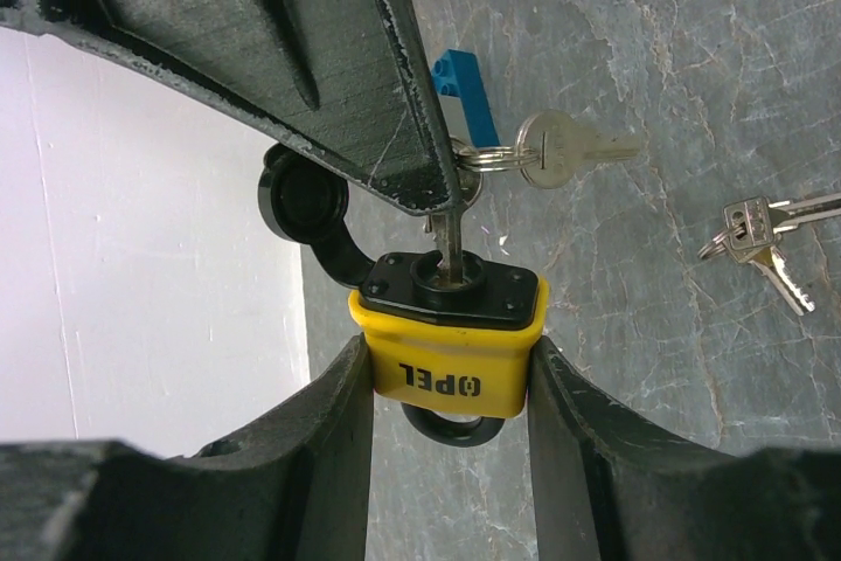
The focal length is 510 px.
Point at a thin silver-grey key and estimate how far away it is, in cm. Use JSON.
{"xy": [767, 260], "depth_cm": 17.8}
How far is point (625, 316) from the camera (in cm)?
23.2
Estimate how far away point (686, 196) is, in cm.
20.2
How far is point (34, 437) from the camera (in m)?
0.496
